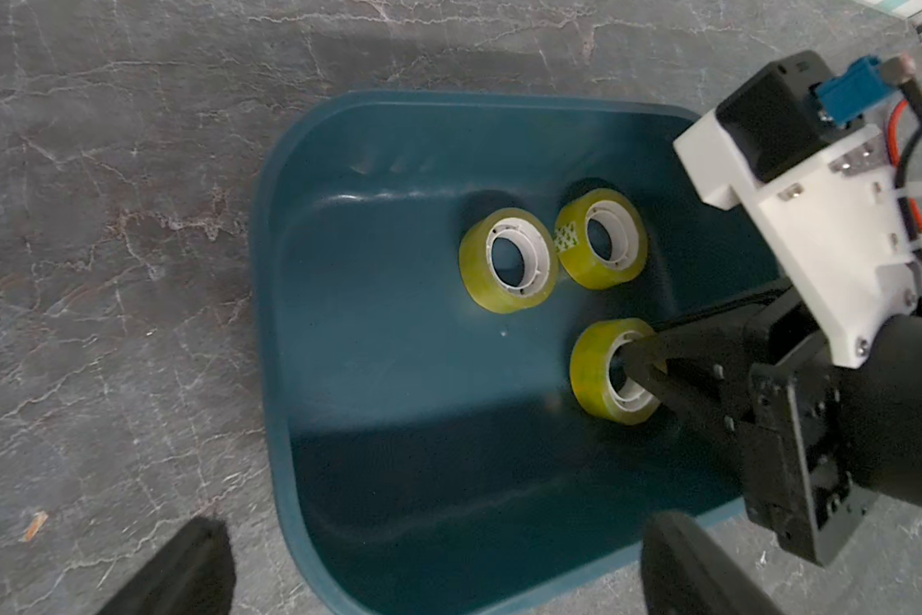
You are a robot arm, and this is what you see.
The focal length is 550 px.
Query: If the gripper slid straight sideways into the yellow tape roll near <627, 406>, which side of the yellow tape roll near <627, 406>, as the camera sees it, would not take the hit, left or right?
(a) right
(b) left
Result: a
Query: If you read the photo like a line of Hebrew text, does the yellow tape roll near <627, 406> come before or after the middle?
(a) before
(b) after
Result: a
